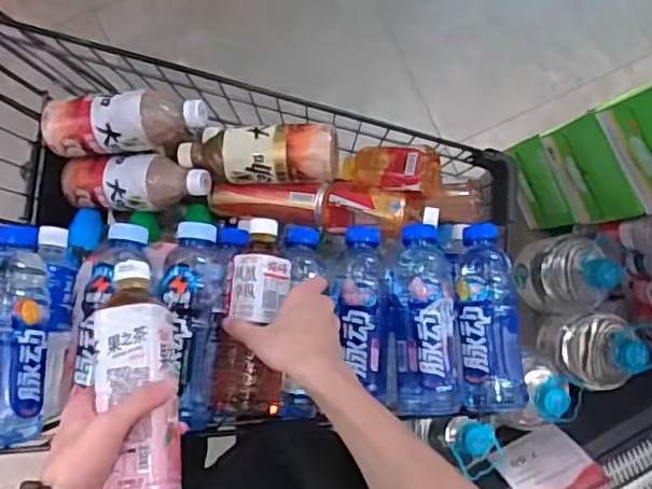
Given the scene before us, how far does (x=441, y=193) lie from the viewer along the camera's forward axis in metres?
0.817

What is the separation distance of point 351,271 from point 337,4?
104.7 centimetres

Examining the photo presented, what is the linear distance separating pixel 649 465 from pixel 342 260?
0.932 metres

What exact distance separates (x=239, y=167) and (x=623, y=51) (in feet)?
4.776

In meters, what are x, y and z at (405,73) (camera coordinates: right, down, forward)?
(0.205, -0.439, 1.618)

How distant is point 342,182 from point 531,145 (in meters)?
0.784

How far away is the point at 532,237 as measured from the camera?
5.390 feet

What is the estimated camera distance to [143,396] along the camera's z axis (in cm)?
49.2

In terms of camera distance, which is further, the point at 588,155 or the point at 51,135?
the point at 588,155

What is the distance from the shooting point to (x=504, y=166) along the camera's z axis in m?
0.771

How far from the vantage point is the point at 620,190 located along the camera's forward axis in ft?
3.997

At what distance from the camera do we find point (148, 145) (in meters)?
0.744

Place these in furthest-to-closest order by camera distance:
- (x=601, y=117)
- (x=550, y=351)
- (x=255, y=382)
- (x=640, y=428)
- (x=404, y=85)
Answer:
(x=404, y=85) → (x=550, y=351) → (x=640, y=428) → (x=601, y=117) → (x=255, y=382)

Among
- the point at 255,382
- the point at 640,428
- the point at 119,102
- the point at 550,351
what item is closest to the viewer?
the point at 255,382

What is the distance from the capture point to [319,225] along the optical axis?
0.774 meters

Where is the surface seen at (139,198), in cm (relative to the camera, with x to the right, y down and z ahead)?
(-22.4, -5.5, 75.5)

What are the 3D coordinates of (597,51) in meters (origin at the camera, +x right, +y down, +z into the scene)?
(0.733, -0.522, 1.697)

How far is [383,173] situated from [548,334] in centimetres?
86.8

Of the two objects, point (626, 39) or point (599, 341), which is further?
point (626, 39)

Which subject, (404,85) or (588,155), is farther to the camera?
(404,85)

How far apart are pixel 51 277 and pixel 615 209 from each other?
1.057 metres

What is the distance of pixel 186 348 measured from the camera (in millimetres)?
628

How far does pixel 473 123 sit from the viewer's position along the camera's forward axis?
5.536 feet
